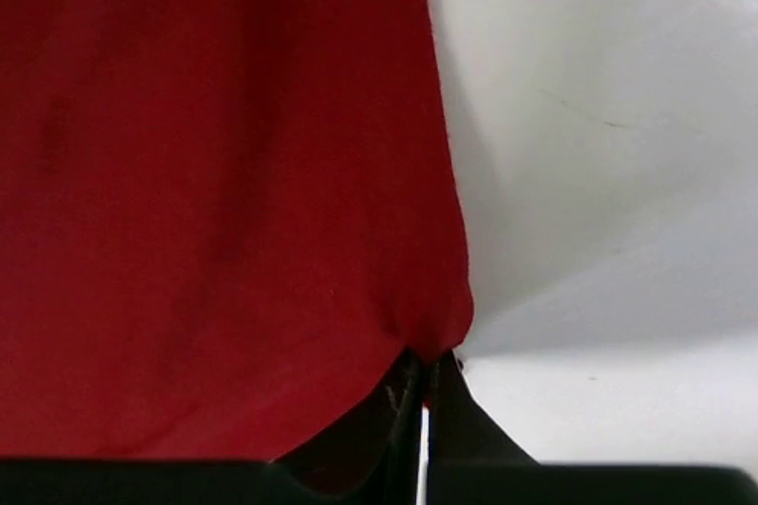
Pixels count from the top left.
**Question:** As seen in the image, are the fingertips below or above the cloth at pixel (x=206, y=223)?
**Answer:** Below

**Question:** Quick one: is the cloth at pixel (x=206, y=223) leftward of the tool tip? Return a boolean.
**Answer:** True

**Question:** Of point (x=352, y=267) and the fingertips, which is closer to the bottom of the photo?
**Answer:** The fingertips

